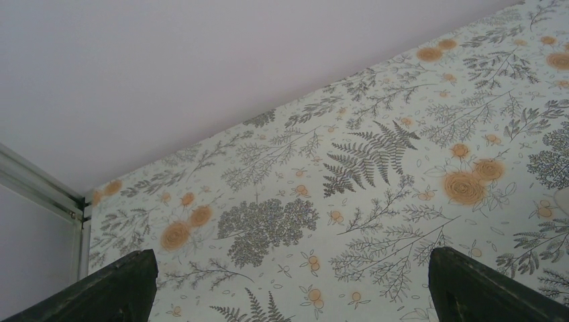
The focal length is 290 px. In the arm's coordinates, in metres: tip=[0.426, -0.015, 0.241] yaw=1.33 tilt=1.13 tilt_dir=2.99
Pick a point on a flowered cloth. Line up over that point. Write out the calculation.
Flowered cloth: at (376, 154)
Spot straight below the gripper: below the image
Error right in the image ≈ 0.074 m
Error up in the image ≈ 0.221 m
Image right, in the arm's axes = (cos(yaw), sin(yaw)) = (cos(1.33), sin(1.33)) = (0.238, 0.971)
Image up, in the arm's axes = (-sin(yaw), cos(yaw)) = (-0.971, 0.238)
Move = error right × image right + error up × image up = 0.074 × (0.238, 0.971) + 0.221 × (-0.971, 0.238) = (-0.197, 0.124) m
Goal = tip + move = (0.426, -0.015) + (-0.197, 0.124) = (0.229, 0.109) m
Length of the move = √((-0.197)² + 0.124²) = 0.233 m
Lined up already (within 0.02 m)? 0.233 ≥ 0.02, so no
